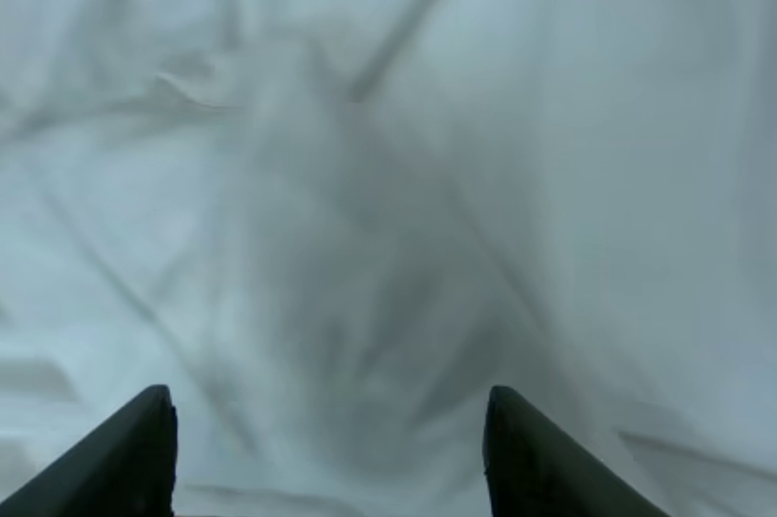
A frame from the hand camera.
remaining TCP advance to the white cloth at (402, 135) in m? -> 0.070
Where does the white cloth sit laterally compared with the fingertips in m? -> 0.017 right
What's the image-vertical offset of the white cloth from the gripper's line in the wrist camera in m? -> 0.021 up
